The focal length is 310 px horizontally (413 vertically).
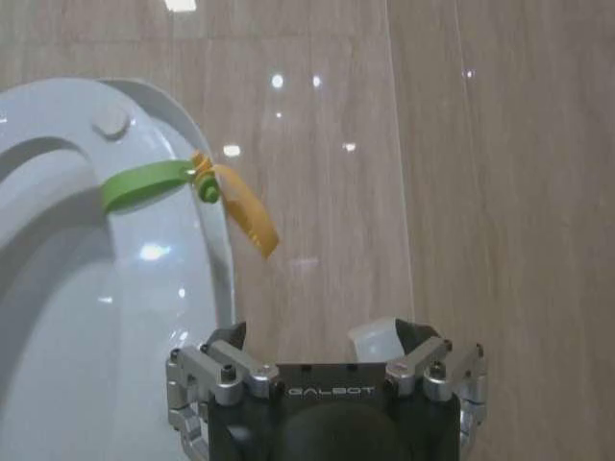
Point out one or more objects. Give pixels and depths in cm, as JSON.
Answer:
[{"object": "strap", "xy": [144, 183], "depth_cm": 27.9}]

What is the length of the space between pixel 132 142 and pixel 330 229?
0.403 m

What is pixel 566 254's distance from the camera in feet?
0.934

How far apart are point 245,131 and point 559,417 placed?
618 mm

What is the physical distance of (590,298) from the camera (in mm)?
262

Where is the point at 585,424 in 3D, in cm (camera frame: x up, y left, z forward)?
(-12.7, -24.7, 26.8)

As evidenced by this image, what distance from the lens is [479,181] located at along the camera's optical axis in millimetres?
413

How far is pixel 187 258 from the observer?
0.261 m

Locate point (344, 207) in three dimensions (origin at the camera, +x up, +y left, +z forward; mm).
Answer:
(40, -76, 643)

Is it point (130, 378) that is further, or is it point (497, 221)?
point (497, 221)

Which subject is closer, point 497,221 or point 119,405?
point 119,405

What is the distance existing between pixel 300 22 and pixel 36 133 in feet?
1.872

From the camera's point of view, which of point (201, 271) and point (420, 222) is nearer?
point (201, 271)

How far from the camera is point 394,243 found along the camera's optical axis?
2.059ft

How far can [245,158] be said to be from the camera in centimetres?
66.4

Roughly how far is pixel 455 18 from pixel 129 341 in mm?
536

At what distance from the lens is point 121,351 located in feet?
0.794

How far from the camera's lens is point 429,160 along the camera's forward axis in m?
0.550
